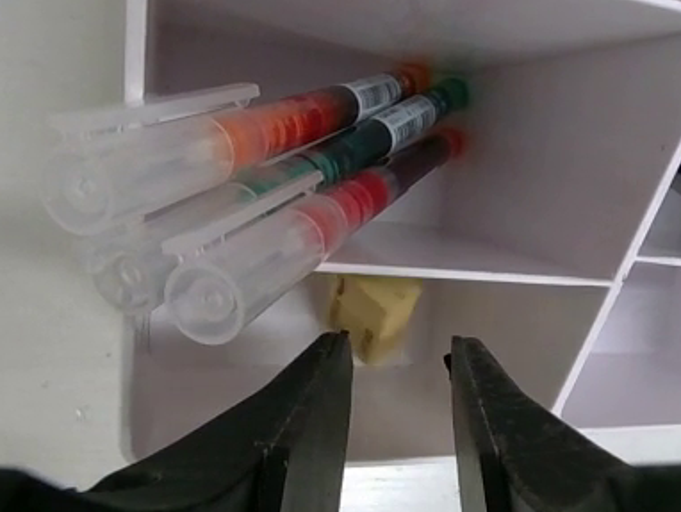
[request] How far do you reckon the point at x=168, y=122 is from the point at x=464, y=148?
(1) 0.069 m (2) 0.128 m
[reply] 2
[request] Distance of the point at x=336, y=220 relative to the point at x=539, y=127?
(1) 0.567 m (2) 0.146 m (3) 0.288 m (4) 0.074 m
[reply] 4
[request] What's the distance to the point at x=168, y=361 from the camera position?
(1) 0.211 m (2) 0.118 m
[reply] 1
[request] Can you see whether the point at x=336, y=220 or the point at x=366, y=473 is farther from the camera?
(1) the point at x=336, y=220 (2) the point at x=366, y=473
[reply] 2
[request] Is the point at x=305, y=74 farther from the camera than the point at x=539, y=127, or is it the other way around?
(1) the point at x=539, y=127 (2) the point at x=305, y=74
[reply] 2
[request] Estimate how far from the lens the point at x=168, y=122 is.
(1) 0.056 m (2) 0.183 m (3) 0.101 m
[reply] 3
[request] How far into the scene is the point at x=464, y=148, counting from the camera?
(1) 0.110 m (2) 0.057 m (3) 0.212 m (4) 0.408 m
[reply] 3
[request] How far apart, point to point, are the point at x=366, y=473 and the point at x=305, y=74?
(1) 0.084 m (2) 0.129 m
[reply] 2
